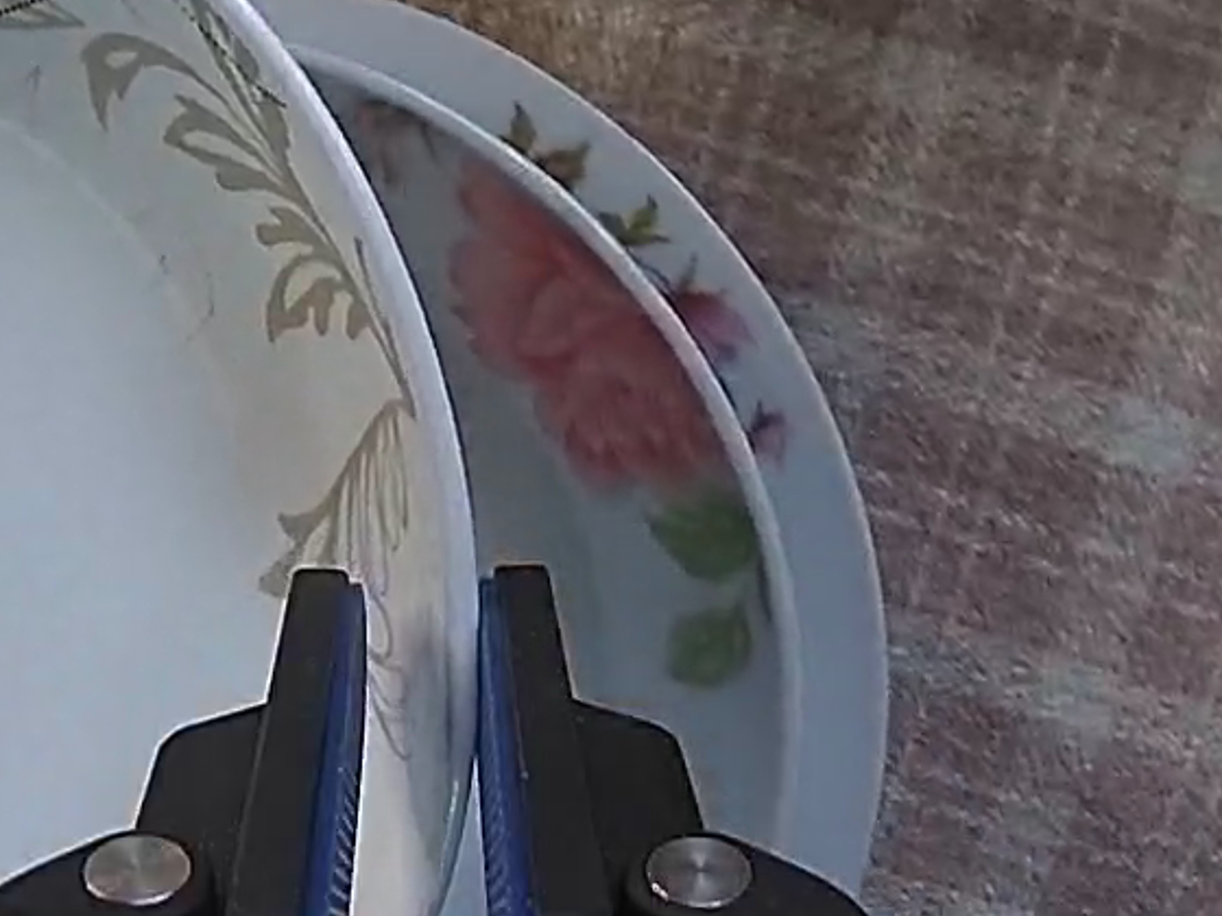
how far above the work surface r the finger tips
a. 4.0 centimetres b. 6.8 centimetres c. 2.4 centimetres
b.
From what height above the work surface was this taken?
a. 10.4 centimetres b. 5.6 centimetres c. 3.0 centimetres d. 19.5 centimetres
d.
